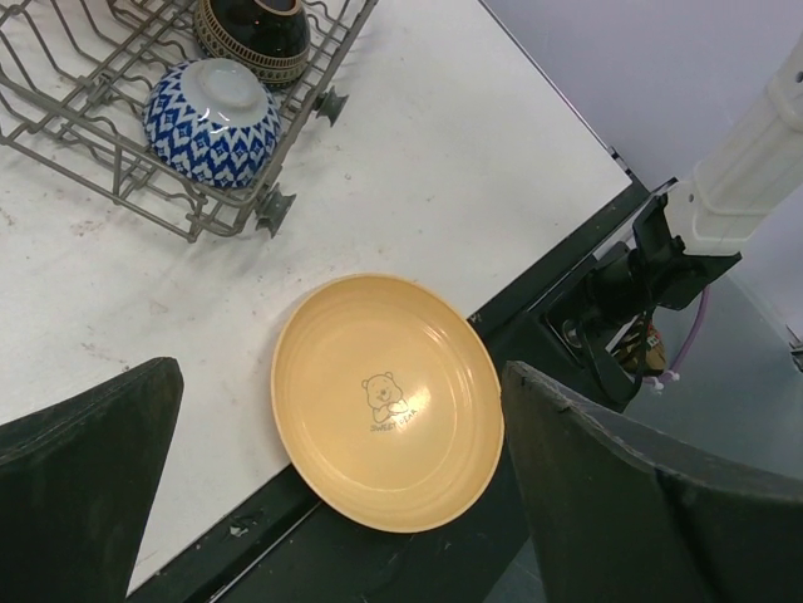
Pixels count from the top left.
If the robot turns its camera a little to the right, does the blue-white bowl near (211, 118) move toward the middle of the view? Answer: no
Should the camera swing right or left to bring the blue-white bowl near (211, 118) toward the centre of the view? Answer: left
